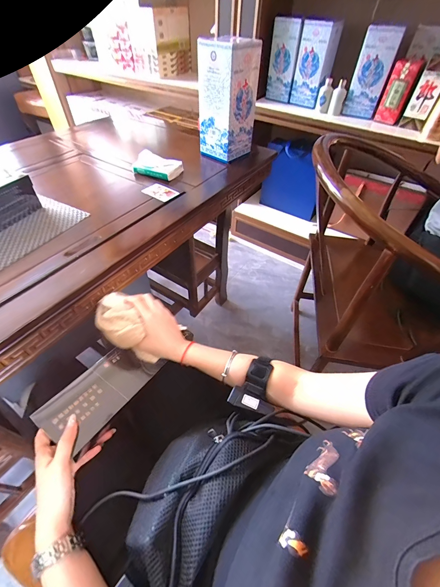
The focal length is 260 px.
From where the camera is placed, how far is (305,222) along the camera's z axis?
1512 millimetres

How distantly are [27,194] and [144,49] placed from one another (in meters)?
1.411

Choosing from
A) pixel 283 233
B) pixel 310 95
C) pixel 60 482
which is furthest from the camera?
pixel 283 233

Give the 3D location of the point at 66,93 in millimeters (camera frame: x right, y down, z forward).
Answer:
(-1155, -1504, 1975)

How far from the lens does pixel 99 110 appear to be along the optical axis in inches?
76.73

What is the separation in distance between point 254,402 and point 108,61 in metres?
2.178

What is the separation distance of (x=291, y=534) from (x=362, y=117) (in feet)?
4.873

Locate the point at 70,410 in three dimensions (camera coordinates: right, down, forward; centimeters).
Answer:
(-23.3, 18.1, 40.8)

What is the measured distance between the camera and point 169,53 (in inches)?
59.16

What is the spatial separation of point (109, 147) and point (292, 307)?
6.603 ft

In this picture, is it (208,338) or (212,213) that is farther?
(208,338)

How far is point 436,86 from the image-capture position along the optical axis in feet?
3.291

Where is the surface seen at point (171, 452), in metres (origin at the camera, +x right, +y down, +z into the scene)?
(-0.074, 0.241, 0.400)

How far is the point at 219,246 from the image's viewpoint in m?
1.090

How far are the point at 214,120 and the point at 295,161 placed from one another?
0.719 metres

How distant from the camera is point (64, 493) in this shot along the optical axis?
33.7 centimetres

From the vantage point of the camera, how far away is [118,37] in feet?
4.909

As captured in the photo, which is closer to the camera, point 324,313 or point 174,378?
point 174,378

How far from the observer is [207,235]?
1.808 meters

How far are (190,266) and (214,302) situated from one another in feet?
1.357

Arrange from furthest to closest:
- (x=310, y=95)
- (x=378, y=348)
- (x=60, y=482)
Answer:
(x=310, y=95), (x=378, y=348), (x=60, y=482)

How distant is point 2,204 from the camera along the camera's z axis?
56.3 centimetres

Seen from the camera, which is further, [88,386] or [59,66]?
[59,66]
